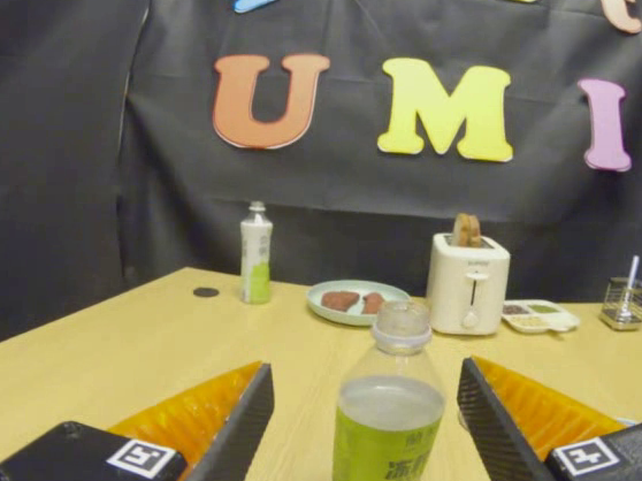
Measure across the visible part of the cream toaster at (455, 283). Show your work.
Physical size ≈ 12.5 cm
Opposite edges: (428, 280), (505, 289)
Size in pixels = √((505 − 428)² + (289 − 280)²) = 78 px
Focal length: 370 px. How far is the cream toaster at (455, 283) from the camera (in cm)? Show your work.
Distance from the camera = focal length × physical size / size in pixels = 370 × 12.5 / 78 = 59.3 cm
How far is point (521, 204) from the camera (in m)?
0.857
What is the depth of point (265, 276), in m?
0.662
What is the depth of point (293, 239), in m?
0.864
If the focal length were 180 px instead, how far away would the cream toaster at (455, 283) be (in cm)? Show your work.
Distance from the camera = focal length × physical size / size in pixels = 180 × 12.5 / 78 = 28.8 cm
